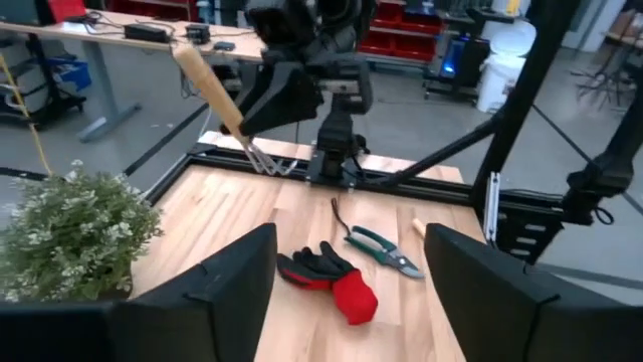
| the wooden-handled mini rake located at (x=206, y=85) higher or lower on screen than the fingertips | higher |
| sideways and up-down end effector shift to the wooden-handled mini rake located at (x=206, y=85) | 10 cm left, 4 cm up |
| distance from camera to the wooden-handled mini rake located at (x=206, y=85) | 25 cm |
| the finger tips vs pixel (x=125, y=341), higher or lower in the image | higher |
